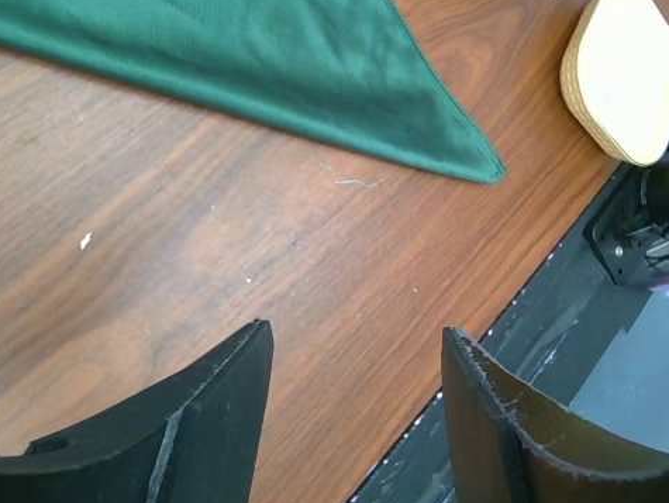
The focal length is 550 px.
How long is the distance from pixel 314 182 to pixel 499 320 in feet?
0.62

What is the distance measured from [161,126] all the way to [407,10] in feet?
0.63

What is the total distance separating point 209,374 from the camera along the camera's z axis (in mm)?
106

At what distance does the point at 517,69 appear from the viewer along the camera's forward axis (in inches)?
17.05

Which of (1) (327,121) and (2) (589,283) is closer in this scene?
(1) (327,121)

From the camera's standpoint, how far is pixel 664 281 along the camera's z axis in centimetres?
51.9

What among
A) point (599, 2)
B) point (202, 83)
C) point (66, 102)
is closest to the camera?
point (66, 102)

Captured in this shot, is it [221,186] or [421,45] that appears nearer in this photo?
[221,186]

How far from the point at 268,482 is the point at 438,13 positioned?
13.35 inches

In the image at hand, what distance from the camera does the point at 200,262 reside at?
315 mm

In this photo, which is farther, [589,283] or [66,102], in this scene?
[589,283]

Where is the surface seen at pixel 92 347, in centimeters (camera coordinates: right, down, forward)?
(-12.2, 4.9, 29.0)

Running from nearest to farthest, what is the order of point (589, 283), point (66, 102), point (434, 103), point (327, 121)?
1. point (66, 102)
2. point (327, 121)
3. point (434, 103)
4. point (589, 283)

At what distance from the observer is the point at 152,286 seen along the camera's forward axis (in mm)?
304

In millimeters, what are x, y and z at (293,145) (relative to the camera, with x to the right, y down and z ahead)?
(-25, -65, 341)

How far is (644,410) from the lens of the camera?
511 millimetres

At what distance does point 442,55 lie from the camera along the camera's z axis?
15.56 inches

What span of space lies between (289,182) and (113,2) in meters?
0.13

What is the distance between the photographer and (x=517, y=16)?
0.43m

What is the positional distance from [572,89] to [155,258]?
0.34 metres

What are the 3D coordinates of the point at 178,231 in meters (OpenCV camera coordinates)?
(-0.085, -0.011, 0.309)

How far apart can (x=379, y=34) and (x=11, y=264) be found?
256 mm

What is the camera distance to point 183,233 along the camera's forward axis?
1.020 feet
